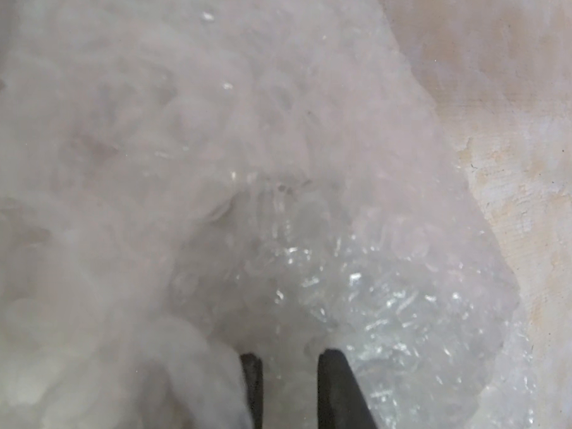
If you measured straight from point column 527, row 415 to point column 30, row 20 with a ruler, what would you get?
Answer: approximately 40.5 cm
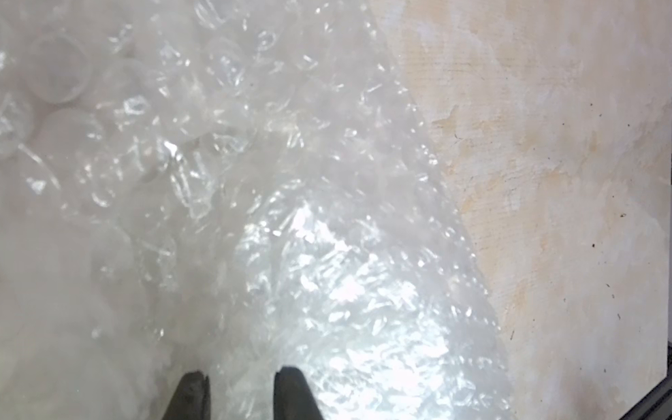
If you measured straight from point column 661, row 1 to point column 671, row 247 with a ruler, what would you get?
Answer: approximately 30.1 cm
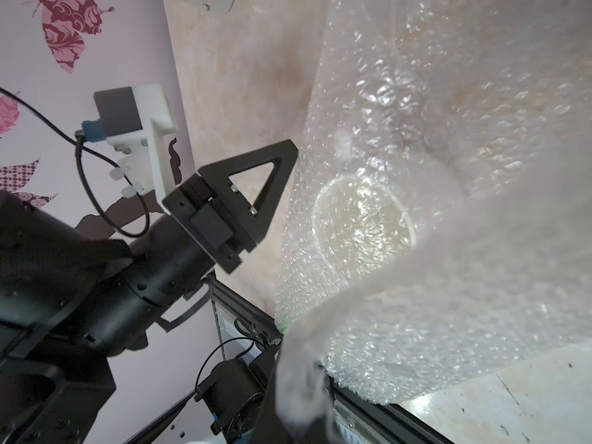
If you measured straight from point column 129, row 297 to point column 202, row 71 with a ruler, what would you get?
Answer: approximately 40.2 cm
